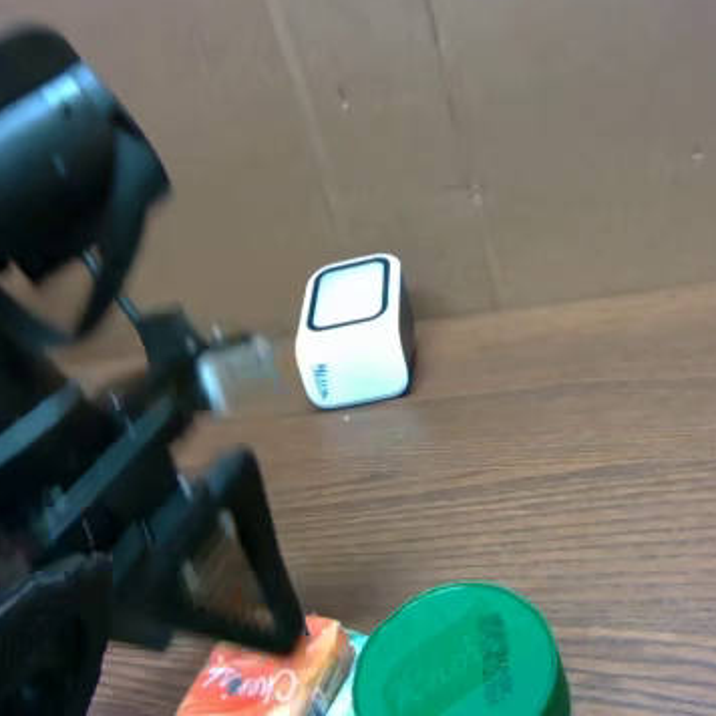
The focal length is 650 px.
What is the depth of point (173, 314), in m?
0.29
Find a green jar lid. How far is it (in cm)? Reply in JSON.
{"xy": [459, 658], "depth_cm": 20.2}
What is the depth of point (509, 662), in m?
0.20
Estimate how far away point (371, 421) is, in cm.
51.6
